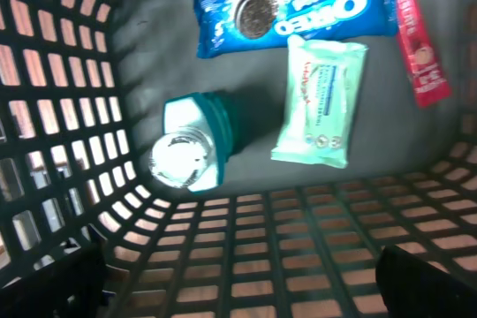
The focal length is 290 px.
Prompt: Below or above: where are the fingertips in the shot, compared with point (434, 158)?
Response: Below

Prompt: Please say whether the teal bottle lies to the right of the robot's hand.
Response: No

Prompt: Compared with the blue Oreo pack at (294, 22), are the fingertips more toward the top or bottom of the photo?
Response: Bottom

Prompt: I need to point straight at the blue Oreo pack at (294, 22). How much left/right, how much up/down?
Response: Right by 5.5 centimeters and up by 7.0 centimeters

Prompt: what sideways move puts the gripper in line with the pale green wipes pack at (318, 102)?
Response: Right by 8.1 centimeters

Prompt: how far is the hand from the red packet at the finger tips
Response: 31.2 centimeters

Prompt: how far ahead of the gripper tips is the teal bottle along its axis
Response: 9.5 centimeters

